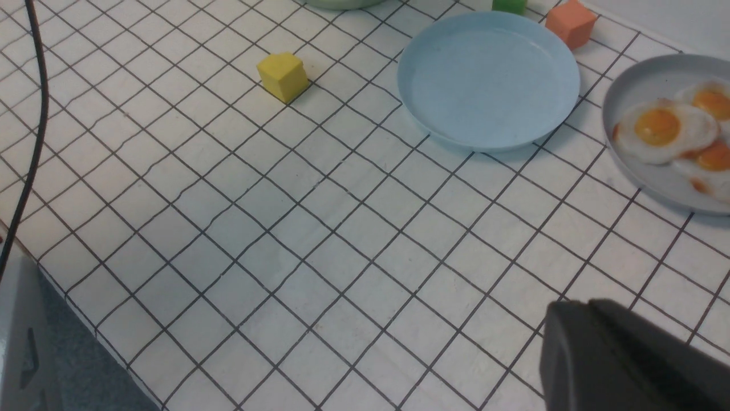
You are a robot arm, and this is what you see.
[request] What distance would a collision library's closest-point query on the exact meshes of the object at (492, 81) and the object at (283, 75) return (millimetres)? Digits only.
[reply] 100
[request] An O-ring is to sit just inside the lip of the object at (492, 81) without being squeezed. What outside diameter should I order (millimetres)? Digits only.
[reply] 173
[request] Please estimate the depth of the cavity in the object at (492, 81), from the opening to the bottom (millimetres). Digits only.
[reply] 16
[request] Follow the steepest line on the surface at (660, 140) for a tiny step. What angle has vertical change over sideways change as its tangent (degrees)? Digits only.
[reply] 28
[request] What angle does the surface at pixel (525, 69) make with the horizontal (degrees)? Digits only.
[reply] 1
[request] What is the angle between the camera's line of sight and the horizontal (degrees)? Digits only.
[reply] 59
